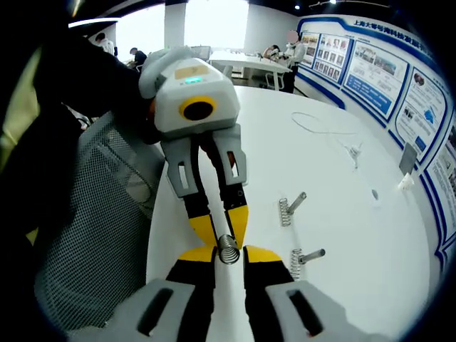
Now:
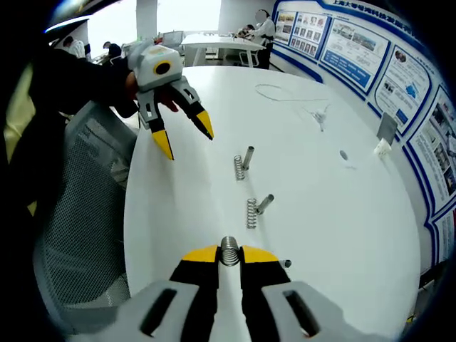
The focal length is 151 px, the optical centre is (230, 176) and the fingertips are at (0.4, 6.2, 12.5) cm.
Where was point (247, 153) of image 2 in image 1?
[297, 199]
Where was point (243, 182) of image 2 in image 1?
[288, 228]
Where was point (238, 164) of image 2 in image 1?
[282, 208]
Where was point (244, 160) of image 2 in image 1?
[291, 205]
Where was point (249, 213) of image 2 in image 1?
[294, 264]
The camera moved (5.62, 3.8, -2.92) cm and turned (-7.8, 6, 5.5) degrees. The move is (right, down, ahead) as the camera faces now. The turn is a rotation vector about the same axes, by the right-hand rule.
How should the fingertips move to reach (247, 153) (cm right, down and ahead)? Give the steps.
In image 1: (297, 199)
Lens distortion: too large to triangulate
Estimated depth ≈ 26.5 cm
Right of the camera = (x - centre x) × depth / focal length = (247 - 230) × 26.5 / 151 = 3.0 cm
Down from the camera = (y - centre y) × depth / focal length = (153 - 176) × 26.5 / 151 = -4.0 cm
Offset = (right, down, depth) - fingertips = (3.0, -4.0, 26.5) - (0.4, 6.2, 12.5) = (2.6, -10.2, 14.0) cm
Would the fingertips close on that exact spot? no
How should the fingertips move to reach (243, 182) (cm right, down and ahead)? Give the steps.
In image 1: (288, 228)
Lens distortion: too large to triangulate
Estimated depth ≈ 28.6 cm
Right of the camera = (x - centre x) × depth / focal length = (243 - 230) × 28.6 / 151 = 2.5 cm
Down from the camera = (y - centre y) × depth / focal length = (182 - 176) × 28.6 / 151 = 1.1 cm
Offset = (right, down, depth) - fingertips = (2.5, 1.1, 28.6) - (0.4, 6.2, 12.5) = (2.1, -5.1, 16.1) cm
Would the fingertips close on that exact spot? no
